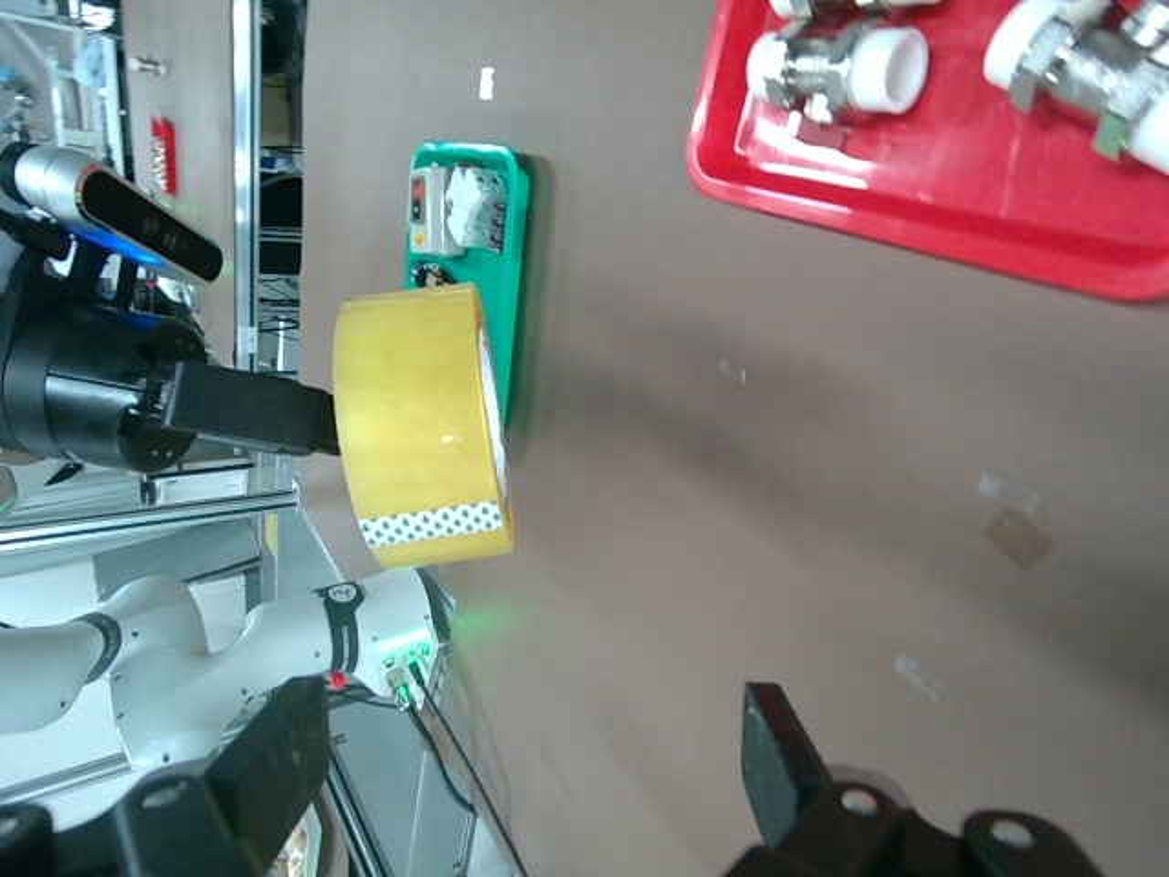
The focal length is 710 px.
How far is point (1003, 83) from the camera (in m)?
0.333
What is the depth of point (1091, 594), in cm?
35.6
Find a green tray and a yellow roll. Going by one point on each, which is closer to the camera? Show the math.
Green tray: pixel (497, 273), depth: about 79.7 cm
Yellow roll: pixel (421, 433), depth: about 29.6 cm
Comparison: 29.6 < 79.7
Closer: yellow roll
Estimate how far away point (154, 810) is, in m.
0.102
